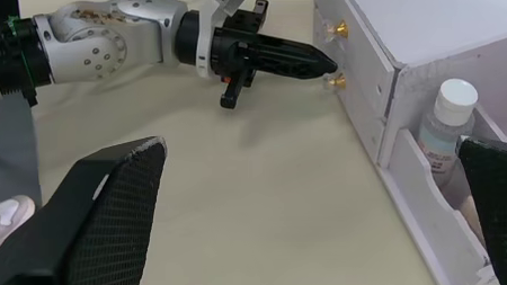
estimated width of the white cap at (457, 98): 0.021 meters
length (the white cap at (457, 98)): 0.029 meters
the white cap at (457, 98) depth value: 0.261 meters
